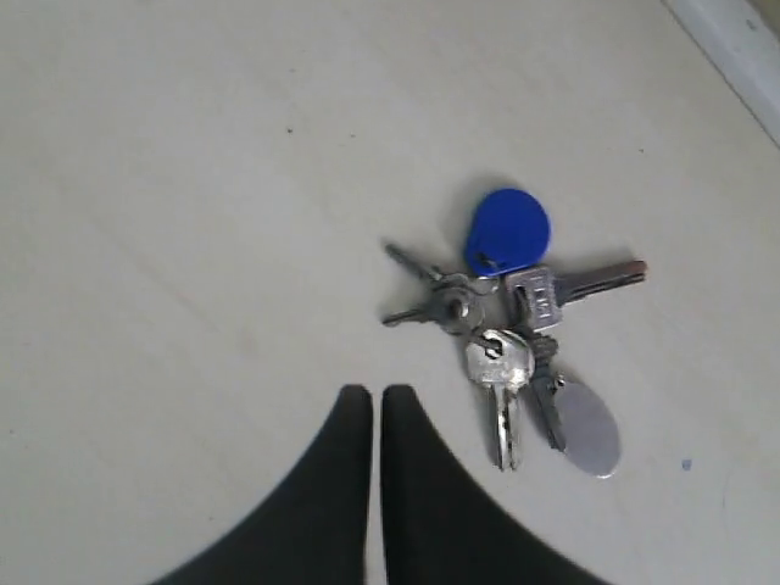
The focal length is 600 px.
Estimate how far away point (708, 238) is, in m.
0.250
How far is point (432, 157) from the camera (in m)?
0.231
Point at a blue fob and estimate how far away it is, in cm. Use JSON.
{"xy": [507, 240], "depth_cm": 23.1}
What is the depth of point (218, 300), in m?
0.214
